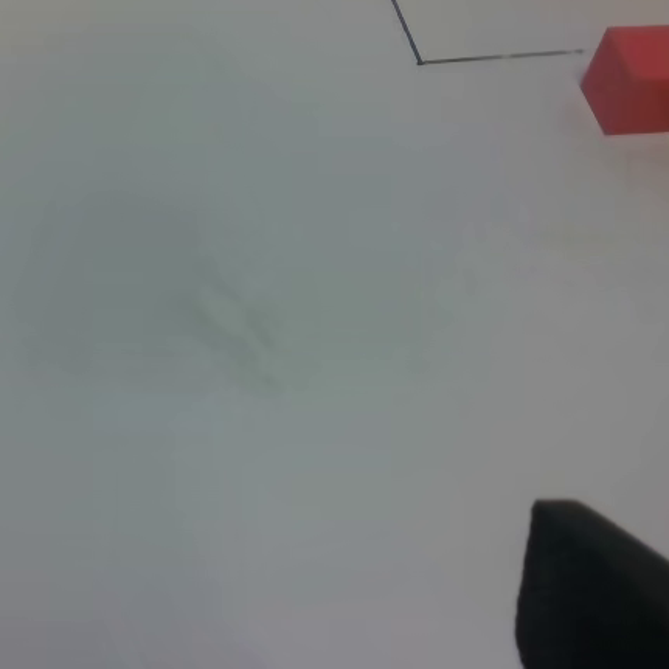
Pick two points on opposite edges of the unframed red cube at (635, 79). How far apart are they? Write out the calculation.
Real size ≈ 5.5 cm
Opposite edges: (635, 28), (635, 132)
Size in the image = 132 − 28 = 104 px
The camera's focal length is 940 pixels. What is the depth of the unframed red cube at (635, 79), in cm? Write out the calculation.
Distance from the camera = focal length × real size ÷ size in the image = 940 × 5.5 ÷ 104 = 49.7 cm
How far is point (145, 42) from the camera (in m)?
0.53
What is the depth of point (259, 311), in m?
0.43
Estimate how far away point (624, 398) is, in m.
0.42
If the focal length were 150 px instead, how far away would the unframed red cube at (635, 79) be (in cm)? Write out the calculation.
Distance from the camera = focal length × real size ÷ size in the image = 150 × 5.5 ÷ 104 = 7.9 cm
